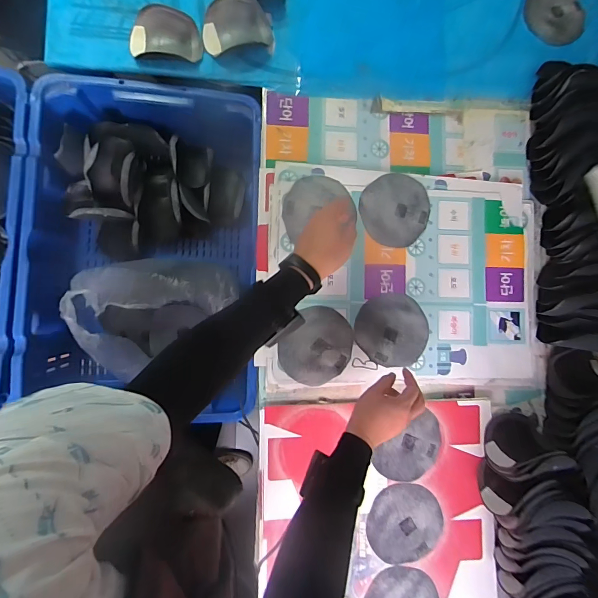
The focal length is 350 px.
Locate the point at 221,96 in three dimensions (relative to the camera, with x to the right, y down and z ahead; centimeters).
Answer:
(-16.3, -42.9, 72.4)

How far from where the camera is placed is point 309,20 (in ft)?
2.34

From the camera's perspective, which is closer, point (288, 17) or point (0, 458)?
point (0, 458)

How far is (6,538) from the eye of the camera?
0.606ft

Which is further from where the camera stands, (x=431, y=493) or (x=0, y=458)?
(x=431, y=493)

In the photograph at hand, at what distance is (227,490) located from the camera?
0.74 meters

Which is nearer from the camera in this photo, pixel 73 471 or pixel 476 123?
pixel 73 471

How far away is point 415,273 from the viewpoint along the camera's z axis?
728mm

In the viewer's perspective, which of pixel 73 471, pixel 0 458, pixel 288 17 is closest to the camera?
pixel 0 458

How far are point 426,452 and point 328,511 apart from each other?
12.05 inches

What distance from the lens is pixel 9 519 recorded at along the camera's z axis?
19.1 cm

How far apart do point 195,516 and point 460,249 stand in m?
0.69

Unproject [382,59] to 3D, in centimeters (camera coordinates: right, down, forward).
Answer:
(18.2, -52.1, 72.4)

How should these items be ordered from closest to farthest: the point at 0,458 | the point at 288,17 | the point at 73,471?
the point at 0,458 → the point at 73,471 → the point at 288,17

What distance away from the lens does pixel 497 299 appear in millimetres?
773

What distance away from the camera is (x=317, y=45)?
71.4 centimetres

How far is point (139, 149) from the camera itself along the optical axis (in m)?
0.79

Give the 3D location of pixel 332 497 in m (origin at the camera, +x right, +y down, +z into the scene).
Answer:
(0.050, 0.285, 0.537)

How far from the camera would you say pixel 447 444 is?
0.74 meters

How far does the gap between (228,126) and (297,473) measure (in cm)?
73.4

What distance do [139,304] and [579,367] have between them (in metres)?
0.95

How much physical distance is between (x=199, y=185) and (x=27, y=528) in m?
0.72
